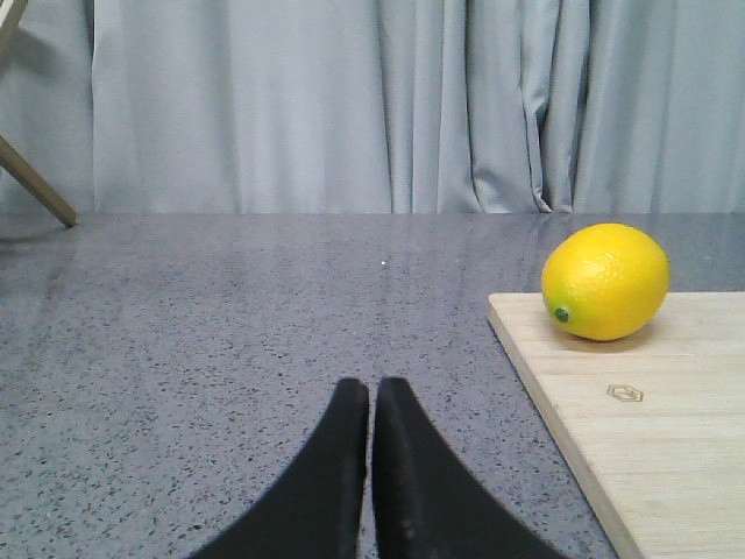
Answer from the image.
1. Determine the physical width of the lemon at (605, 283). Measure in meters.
Close to 0.072 meters.
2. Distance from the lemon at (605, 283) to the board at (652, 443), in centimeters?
Looks like 9.4 centimeters.
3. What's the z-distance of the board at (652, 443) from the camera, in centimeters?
Somewhere near 25.7 centimeters.
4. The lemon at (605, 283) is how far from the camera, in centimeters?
32.2 centimeters.
